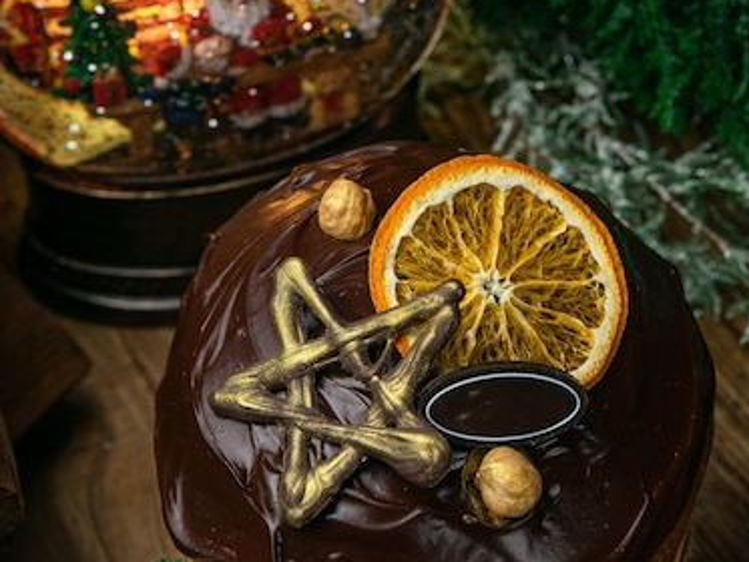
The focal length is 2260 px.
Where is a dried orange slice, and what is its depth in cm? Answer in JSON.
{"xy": [507, 265], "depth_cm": 54.6}
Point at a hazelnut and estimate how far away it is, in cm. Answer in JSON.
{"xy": [503, 484], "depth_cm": 52.0}
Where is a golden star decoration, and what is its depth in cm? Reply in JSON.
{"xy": [380, 378], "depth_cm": 53.6}
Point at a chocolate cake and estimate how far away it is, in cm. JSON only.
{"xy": [428, 540], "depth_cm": 53.0}
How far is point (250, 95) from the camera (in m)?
0.719
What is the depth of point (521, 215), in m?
0.553
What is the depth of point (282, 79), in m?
0.721
